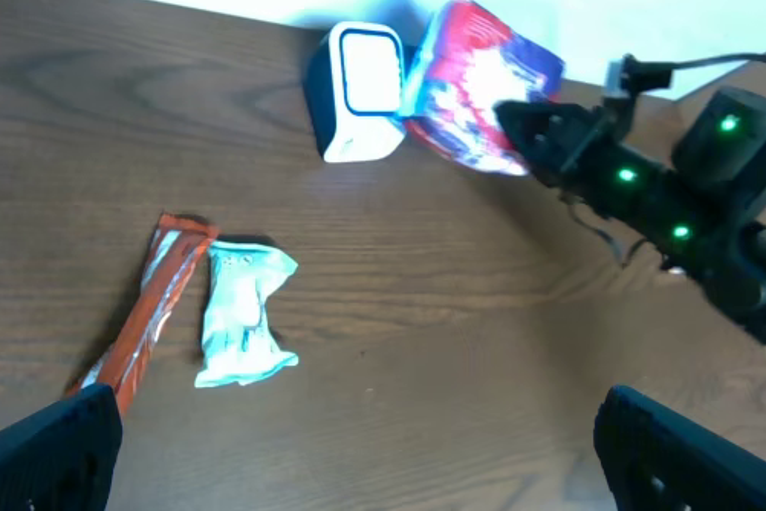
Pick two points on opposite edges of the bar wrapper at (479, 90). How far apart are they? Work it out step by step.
Actual size ≈ 12.7 cm
Edge pixels: (452, 160), (505, 26)
Size in the image = √((505 − 452)² + (160 − 26)²) = 144 px
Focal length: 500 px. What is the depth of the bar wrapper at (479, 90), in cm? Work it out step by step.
Distance from the camera = focal length × actual size ÷ size in the image = 500 × 12.7 ÷ 144 = 44.1 cm
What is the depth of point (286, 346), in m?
0.45
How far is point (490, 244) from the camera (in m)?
0.61
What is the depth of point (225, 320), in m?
0.40
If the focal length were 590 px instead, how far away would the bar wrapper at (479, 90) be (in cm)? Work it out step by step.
Distance from the camera = focal length × actual size ÷ size in the image = 590 × 12.7 ÷ 144 = 52.0 cm
